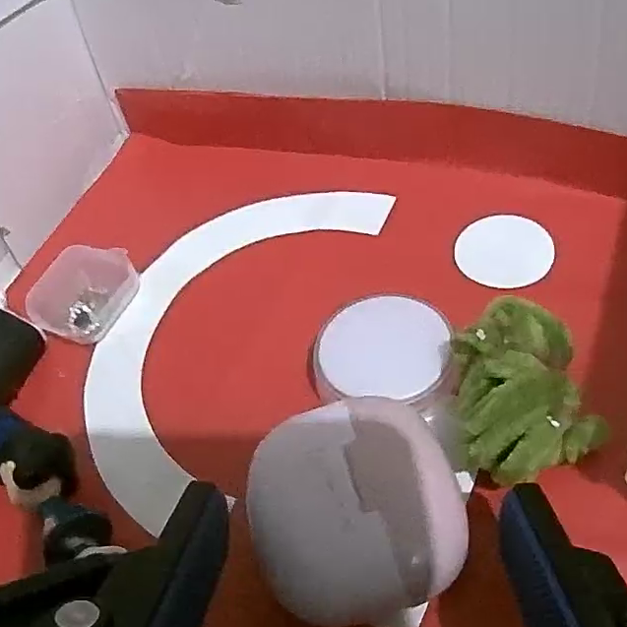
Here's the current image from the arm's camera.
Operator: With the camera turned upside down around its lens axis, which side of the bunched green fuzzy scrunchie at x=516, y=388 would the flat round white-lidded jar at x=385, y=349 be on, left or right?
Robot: right
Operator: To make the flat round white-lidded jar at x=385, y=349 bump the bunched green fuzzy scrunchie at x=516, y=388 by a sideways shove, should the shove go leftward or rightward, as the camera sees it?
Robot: rightward
